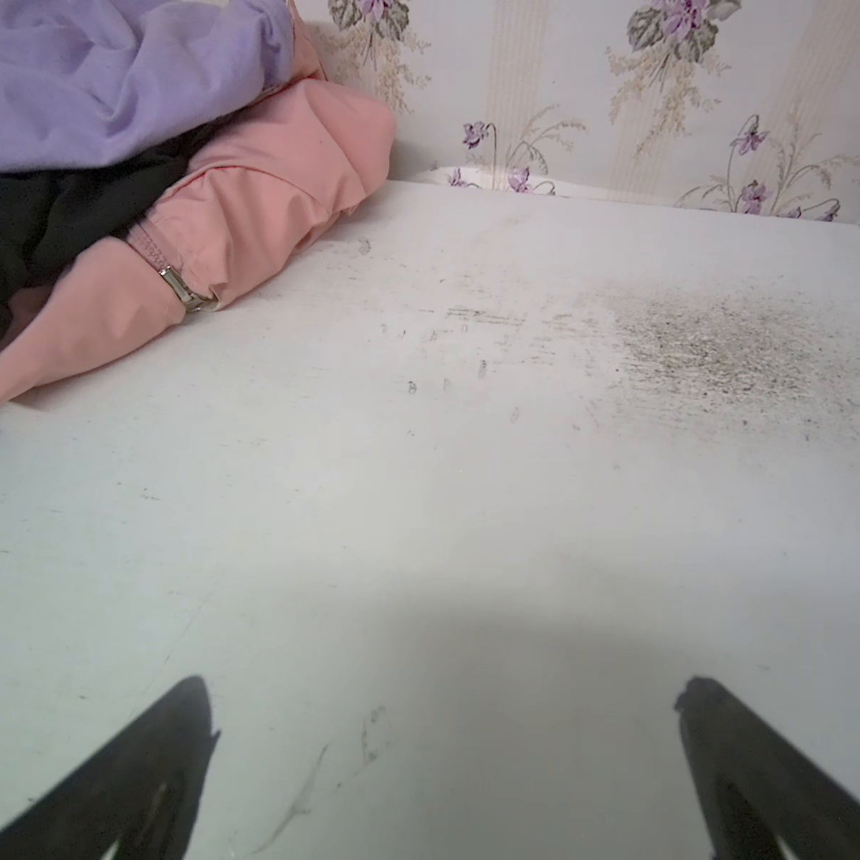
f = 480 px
Suppose the picture is shown in a mirror. Does the lavender cloth near (10, 84) then appear on the left? no
To tow the salmon-pink cloth near (297, 163) toward the nearer side edge of the picture, do you pull it right? no
